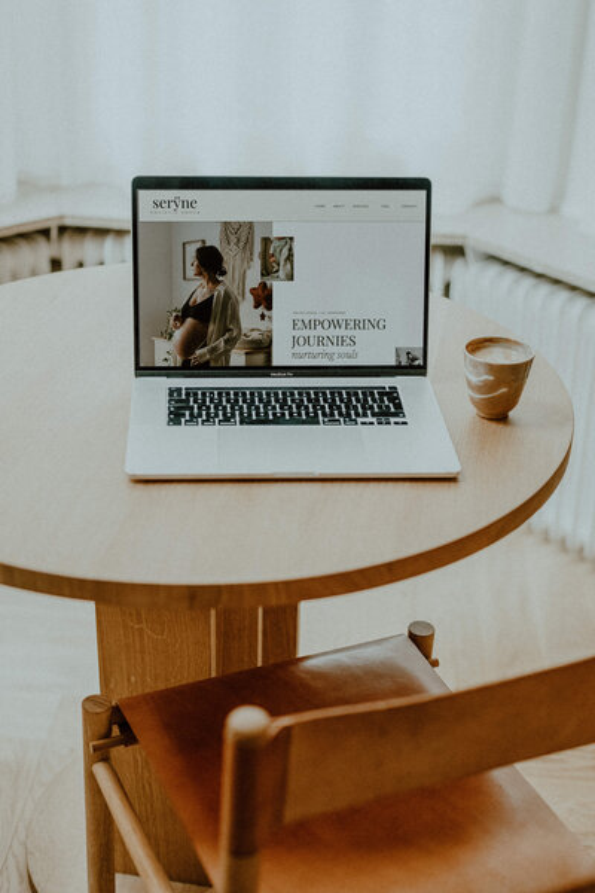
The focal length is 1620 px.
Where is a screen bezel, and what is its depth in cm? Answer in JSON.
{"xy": [278, 185], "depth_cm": 191.6}
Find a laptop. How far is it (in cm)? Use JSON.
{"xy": [283, 329], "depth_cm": 193.2}
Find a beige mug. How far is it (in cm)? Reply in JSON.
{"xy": [496, 374], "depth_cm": 182.8}
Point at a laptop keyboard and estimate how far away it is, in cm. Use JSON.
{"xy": [283, 407], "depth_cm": 187.0}
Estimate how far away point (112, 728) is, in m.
1.749
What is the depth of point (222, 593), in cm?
159.1
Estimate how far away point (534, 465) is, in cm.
178.3
